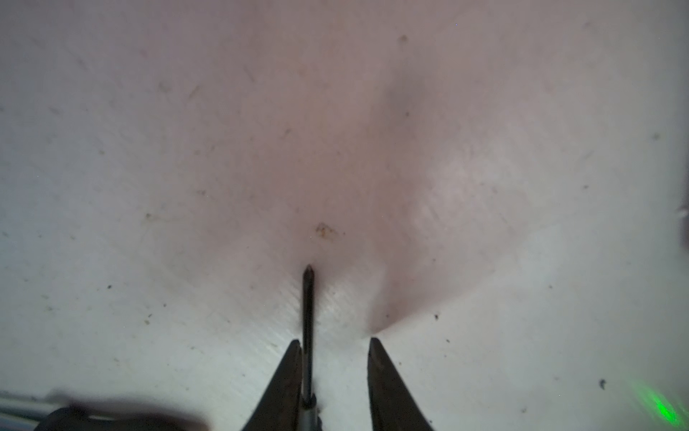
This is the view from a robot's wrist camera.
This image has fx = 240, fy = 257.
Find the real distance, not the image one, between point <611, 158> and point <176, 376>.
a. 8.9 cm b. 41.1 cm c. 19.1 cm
c
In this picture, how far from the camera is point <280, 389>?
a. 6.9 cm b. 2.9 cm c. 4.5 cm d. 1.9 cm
a
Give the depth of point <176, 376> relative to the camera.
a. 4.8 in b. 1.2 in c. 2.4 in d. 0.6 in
a
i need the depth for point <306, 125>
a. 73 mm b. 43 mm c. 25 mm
a
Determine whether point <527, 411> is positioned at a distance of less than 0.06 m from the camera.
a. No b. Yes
a
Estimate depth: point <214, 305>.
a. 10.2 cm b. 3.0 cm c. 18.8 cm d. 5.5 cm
a
